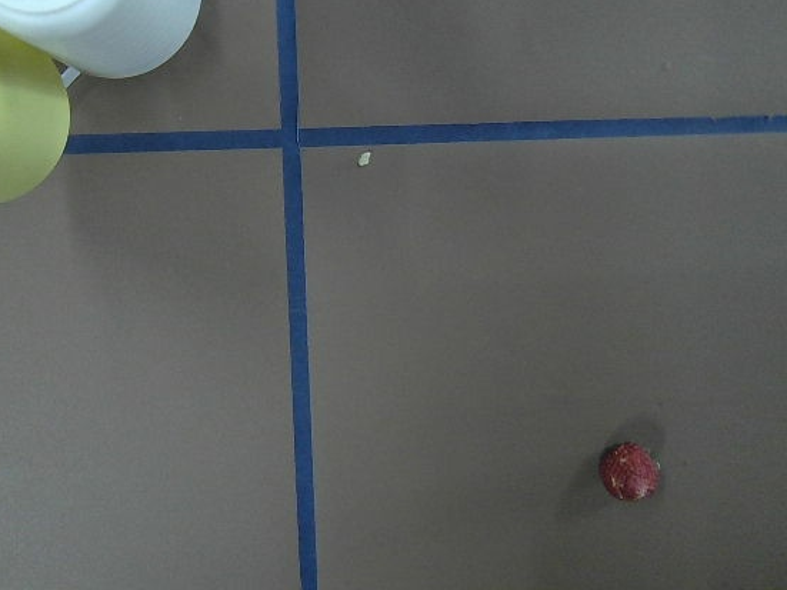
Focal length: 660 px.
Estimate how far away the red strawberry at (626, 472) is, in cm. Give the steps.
Actual span ≈ 3.0 cm
Opposite edges: (603, 482), (654, 461)
Span in pixels = sqrt((654 - 603)^2 + (482 - 461)^2) = 55 px
Distance from the camera = focal length * actual span / span in pixels = 660 * 3.0 / 55 = 36.0 cm
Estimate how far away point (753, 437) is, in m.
0.388
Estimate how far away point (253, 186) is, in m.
0.351
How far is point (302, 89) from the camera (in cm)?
34.8
